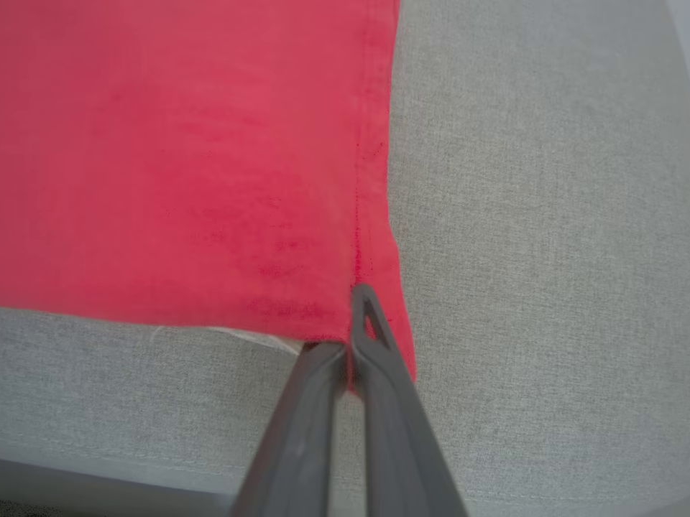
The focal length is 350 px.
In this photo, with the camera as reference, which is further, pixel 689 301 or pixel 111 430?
pixel 689 301

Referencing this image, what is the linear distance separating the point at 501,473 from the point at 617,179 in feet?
0.665

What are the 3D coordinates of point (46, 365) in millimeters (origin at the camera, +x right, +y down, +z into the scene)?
(-141, 51, 166)

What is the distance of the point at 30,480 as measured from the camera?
0.164 metres

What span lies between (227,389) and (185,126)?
123mm

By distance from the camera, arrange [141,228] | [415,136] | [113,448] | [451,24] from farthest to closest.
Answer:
1. [451,24]
2. [415,136]
3. [113,448]
4. [141,228]

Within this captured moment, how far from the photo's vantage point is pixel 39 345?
0.167 metres

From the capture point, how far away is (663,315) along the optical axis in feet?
0.677

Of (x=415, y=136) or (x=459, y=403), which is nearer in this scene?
(x=459, y=403)

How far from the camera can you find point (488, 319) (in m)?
0.191

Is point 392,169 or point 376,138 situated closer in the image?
point 376,138

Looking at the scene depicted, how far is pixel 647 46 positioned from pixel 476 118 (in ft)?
0.662

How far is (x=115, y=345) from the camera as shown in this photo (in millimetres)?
171

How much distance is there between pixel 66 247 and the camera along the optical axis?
136mm

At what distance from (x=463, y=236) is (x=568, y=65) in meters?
0.165

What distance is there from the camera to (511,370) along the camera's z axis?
0.188 metres

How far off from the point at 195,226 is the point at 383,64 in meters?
0.128

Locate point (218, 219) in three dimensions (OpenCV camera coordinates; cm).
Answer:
(-4.8, -1.5, 14.0)

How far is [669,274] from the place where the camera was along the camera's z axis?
0.215 m

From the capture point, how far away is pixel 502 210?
0.677ft

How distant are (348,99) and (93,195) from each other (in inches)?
4.64

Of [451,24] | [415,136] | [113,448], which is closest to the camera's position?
[113,448]

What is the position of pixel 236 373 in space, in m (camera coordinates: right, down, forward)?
(-0.054, 0.057, 0.175)
